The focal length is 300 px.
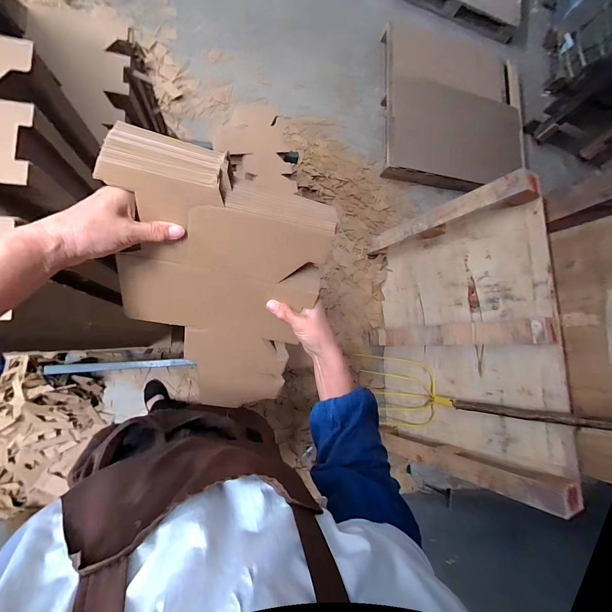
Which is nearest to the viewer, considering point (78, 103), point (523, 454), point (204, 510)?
point (204, 510)

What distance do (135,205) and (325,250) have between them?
220mm

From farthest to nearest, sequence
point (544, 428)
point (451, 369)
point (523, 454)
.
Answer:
point (451, 369), point (523, 454), point (544, 428)

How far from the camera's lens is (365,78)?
177.1 centimetres

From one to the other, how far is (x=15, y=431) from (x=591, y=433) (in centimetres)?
214.6

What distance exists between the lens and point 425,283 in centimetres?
144.9

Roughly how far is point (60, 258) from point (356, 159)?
5.659ft

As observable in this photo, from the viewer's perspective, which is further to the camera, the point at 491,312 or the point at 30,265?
the point at 491,312

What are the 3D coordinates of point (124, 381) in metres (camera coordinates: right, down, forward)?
(-0.810, 0.339, 1.322)

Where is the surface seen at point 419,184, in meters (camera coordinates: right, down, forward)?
(0.661, -0.705, 1.723)

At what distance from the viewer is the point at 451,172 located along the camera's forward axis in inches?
66.94

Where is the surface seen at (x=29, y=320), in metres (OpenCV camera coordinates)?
(-0.443, 0.023, 0.474)

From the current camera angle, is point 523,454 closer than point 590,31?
Yes

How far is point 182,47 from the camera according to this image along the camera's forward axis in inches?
62.15

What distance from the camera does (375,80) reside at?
1759mm

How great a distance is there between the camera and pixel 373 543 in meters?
0.264

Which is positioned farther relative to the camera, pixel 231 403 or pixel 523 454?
pixel 523 454

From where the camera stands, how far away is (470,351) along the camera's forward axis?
1.211 m

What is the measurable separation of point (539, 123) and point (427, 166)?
0.772 m

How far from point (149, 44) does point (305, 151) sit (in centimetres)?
96.0

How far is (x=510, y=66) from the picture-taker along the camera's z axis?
69.66 inches

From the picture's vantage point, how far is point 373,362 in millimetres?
1652

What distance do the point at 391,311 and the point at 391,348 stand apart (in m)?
0.211
